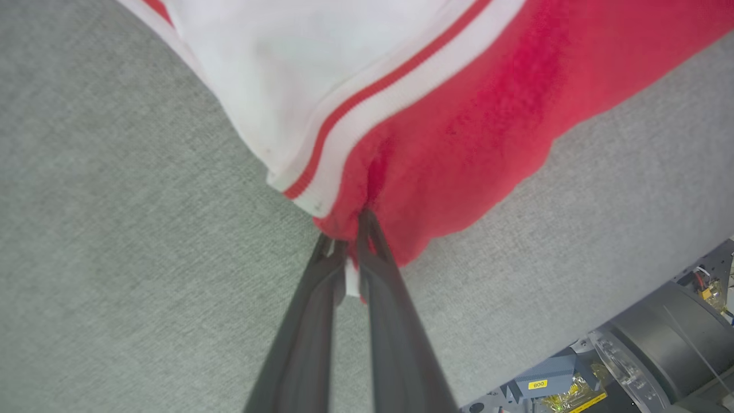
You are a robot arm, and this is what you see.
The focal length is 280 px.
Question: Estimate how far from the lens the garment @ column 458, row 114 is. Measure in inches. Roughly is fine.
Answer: 4 inches

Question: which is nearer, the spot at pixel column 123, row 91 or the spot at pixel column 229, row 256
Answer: the spot at pixel column 123, row 91

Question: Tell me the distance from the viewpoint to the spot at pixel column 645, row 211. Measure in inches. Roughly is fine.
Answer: 5 inches

